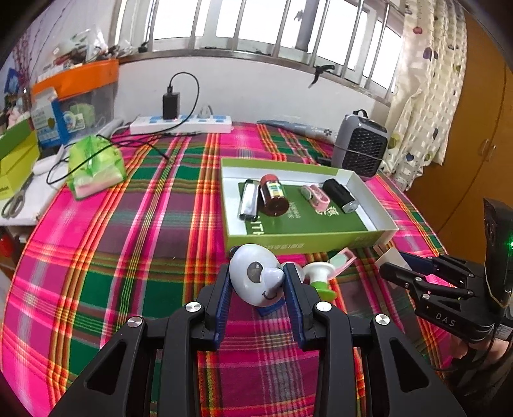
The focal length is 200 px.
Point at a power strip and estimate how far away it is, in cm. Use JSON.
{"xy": [180, 124], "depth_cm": 39.9}
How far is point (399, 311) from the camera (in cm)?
17.3
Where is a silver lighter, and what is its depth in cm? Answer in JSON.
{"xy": [248, 200], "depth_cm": 24.9}
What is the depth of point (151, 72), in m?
0.438
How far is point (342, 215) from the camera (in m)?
0.283
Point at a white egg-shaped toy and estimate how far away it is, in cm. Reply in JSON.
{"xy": [253, 279], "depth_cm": 10.6}
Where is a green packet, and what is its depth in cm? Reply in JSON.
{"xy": [96, 163], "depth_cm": 20.9}
